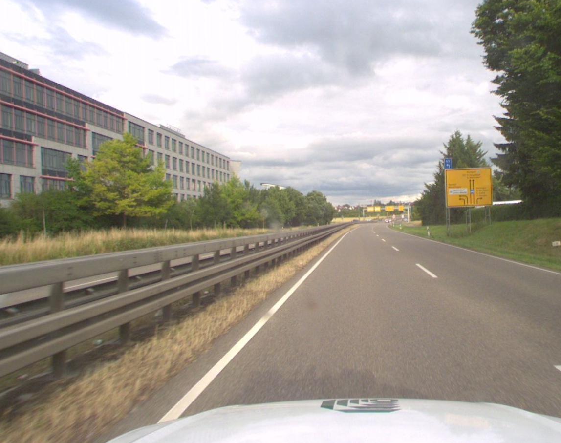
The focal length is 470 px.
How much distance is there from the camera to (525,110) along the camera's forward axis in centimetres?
1933

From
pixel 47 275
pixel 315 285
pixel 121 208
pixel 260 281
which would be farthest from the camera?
pixel 121 208

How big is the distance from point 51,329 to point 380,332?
3981 millimetres

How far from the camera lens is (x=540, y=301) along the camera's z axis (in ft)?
26.4

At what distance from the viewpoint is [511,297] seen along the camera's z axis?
8.60 meters

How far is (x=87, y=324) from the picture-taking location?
15.9 ft

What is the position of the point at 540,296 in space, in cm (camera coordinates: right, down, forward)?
(515, 145, 863)

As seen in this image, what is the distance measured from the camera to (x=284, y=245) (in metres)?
17.7

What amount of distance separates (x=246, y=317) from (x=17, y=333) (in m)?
4.24

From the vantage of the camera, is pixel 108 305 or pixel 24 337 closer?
pixel 24 337

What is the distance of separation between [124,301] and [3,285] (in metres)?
1.48

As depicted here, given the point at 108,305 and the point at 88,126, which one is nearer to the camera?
the point at 108,305

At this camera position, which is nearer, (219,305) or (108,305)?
(108,305)

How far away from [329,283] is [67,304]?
7.17 m

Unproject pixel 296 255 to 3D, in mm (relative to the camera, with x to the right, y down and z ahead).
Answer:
(957, 1527, 21735)

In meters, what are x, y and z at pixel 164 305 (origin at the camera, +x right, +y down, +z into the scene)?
(-1.44, 1.08, 6.52)

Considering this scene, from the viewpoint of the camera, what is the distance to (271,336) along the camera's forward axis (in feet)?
21.3

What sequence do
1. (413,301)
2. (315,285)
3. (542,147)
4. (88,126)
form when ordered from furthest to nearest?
1. (88,126)
2. (542,147)
3. (315,285)
4. (413,301)

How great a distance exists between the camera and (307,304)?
8.83 m

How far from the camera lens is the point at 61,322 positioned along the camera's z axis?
4.37 m

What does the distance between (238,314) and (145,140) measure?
78861 mm

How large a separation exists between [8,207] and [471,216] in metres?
52.7

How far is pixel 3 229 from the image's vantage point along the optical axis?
37.4 metres
